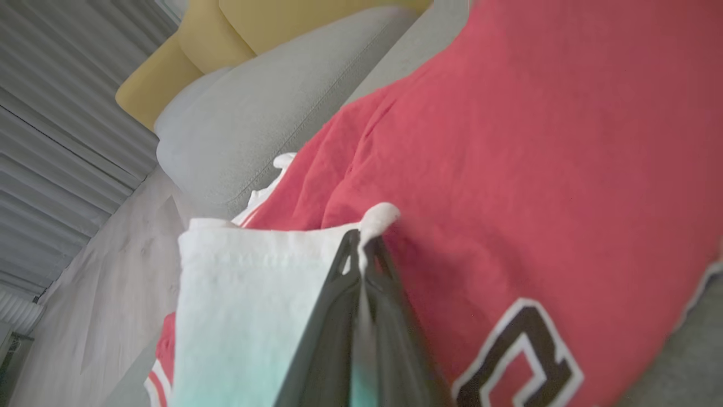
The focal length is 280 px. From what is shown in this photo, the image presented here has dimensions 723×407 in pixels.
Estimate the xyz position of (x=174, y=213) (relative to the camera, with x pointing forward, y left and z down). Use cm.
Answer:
(161.8, 111.4, -1.2)

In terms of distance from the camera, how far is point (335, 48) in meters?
0.508

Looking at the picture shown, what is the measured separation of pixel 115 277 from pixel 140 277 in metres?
0.417

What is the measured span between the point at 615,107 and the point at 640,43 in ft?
0.102

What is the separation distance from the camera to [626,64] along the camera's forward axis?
0.096 metres

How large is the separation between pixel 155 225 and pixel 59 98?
1.863 m

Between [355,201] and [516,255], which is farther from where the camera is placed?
[355,201]

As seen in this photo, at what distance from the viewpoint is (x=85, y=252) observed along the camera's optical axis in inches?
96.65

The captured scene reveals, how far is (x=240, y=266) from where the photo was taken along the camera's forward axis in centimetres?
11.4

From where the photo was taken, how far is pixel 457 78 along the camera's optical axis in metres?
0.125

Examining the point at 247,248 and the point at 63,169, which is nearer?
the point at 247,248

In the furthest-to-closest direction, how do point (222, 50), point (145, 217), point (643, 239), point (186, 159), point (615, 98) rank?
point (145, 217), point (222, 50), point (186, 159), point (615, 98), point (643, 239)

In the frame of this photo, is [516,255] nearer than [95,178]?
Yes

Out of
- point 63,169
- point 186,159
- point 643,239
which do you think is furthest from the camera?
point 63,169

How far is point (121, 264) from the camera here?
164.1cm

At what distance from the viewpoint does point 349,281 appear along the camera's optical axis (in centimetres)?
7.7

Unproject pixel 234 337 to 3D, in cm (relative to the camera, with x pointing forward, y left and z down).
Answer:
(10.0, 4.7, 4.5)

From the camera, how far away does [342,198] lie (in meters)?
0.124

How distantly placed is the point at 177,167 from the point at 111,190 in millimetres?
2870

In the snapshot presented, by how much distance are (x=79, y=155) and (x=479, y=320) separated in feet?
11.937

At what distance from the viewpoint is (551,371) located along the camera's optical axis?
0.069 m

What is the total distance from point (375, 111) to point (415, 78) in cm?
2.8

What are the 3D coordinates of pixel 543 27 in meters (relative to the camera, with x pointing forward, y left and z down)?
(0.115, -0.078, -0.081)
